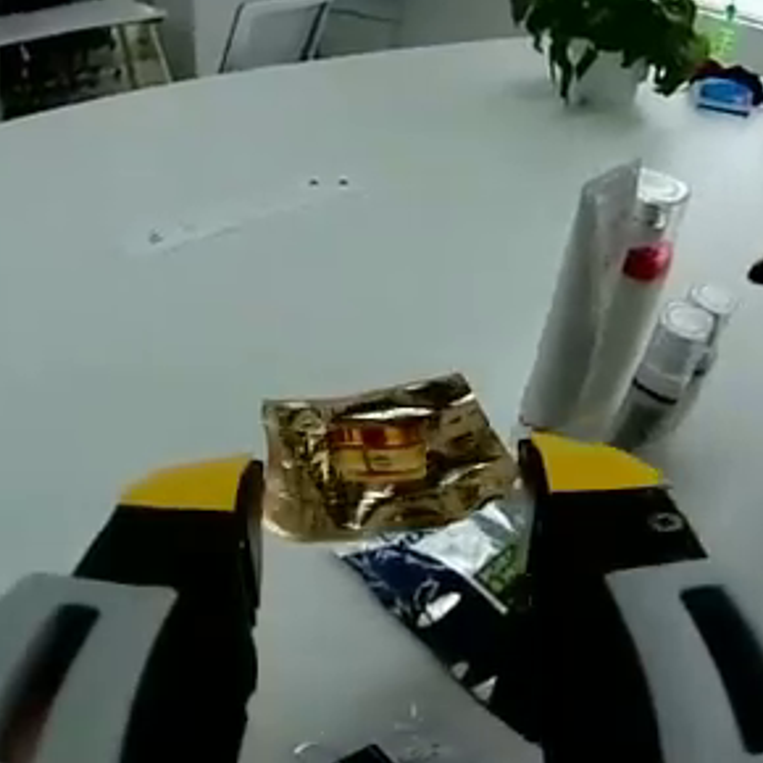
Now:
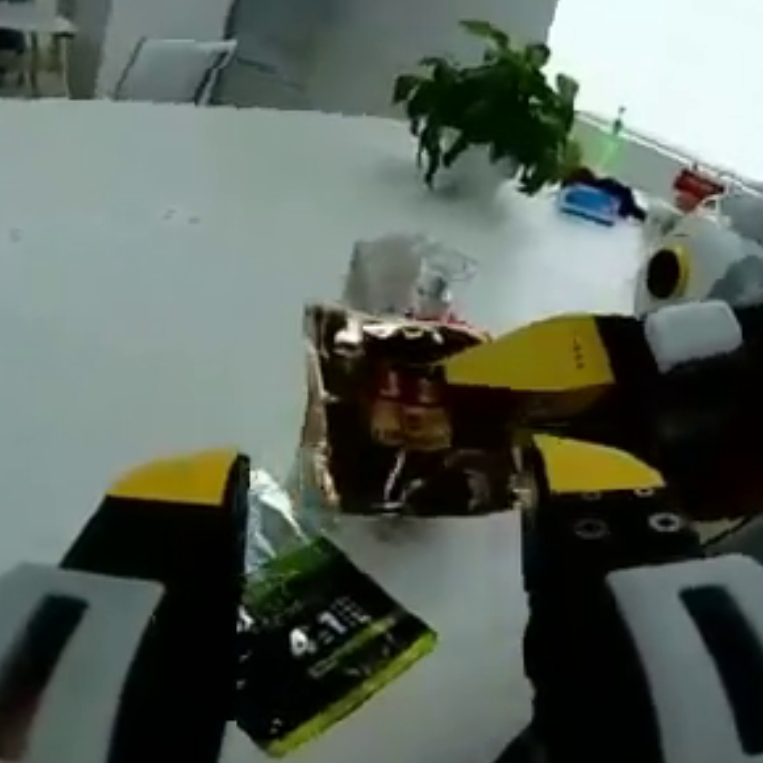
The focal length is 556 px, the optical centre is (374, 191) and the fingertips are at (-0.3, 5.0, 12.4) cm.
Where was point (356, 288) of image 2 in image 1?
[585, 230]
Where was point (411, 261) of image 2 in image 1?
[633, 193]
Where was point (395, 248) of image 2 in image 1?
[621, 184]
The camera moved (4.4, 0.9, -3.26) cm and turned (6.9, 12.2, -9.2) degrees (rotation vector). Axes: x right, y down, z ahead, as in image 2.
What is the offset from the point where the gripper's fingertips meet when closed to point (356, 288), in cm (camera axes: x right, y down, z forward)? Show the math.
Same point in image 1: (585, 230)
Lens distortion: too large to triangulate
Depth ≈ 26.6 cm
Right of the camera = (x - centre x) · depth / focal length = (356 - 374) · 26.6 / 556 = -0.9 cm
Down from the camera = (y - centre y) · depth / focal length = (288 - 191) · 26.6 / 556 = 4.6 cm
Offset = (right, down, depth) - fingertips = (-0.9, 4.6, 26.6) - (-0.3, 5.0, 12.4) = (-0.6, -0.4, 14.2) cm
Between the fingers? no
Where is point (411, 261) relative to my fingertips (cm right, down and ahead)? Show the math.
Same point in image 1: (633, 193)
Lens distortion: too large to triangulate
Depth ≈ 29.4 cm
Right of the camera = (x - centre x) · depth / focal length = (411 - 374) · 29.4 / 556 = 2.0 cm
Down from the camera = (y - centre y) · depth / focal length = (261 - 191) · 29.4 / 556 = 3.7 cm
Offset = (right, down, depth) - fingertips = (2.0, 3.7, 29.4) - (-0.3, 5.0, 12.4) = (2.3, -1.3, 17.0) cm
Between the fingers? no
